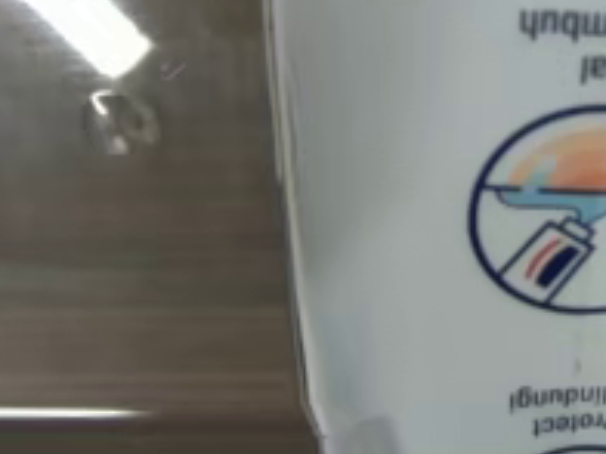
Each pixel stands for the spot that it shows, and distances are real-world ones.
Prompt: What's the as-the-crow-flies distance from the point at (279, 282) to the point at (406, 341)?
Response: around 13.4 cm

Prompt: What's the as-the-crow-flies distance from the point at (88, 356) to the point at (26, 168)?
Response: around 3.8 cm

Prompt: What's the as-the-crow-flies distance from the point at (493, 23) to the point at (134, 202)?
Response: around 15.0 cm

Prompt: the depth at the point at (406, 341)?
Response: around 6.0 cm

Prompt: Where along the depth axis is the point at (88, 356), counting from the camera?
Response: around 20.9 cm

Prompt: How far is the point at (26, 168) from me, looking through this camera?
Response: around 20.1 cm

Prompt: Need depth of the point at (134, 202) from the camera.
Response: around 19.7 cm

